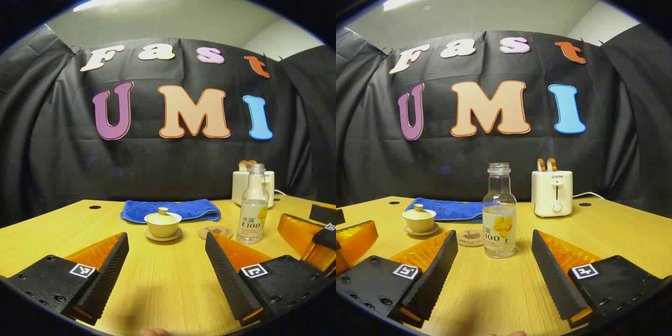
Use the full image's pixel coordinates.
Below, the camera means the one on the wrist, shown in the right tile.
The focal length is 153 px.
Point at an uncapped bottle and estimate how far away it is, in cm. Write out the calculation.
Position in the image: (500, 212)
Edges: (482, 211), (516, 211)
Span in pixels = 516 - 482 = 34 px
Actual span ≈ 5.6 cm
Distance from the camera = focal length × actual span / span in pixels = 153 × 5.6 / 34 = 25.2 cm
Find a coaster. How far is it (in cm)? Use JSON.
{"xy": [469, 237], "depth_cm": 32.8}
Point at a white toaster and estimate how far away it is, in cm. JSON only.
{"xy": [553, 192], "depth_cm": 45.1}
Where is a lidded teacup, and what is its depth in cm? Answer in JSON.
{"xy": [419, 220], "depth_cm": 30.1}
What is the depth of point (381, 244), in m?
0.231
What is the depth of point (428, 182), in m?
0.728
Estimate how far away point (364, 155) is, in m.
0.654
